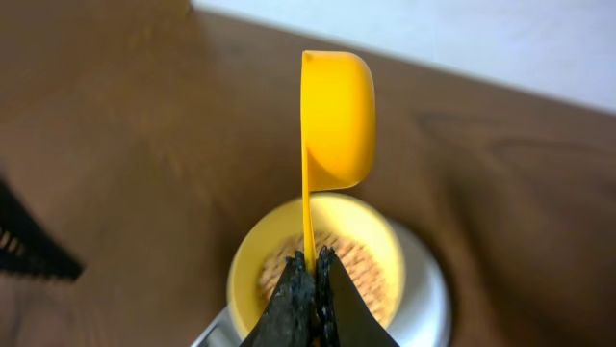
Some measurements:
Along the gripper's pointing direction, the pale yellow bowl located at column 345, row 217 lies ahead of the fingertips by 5.2 in.
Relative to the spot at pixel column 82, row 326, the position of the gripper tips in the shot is higher.
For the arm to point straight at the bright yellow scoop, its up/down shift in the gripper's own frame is 1.6 in up.
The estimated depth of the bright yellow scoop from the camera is 4.6 in.
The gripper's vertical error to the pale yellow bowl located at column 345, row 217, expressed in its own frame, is 2.4 in down.
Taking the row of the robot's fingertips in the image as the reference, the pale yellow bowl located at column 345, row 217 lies above it.
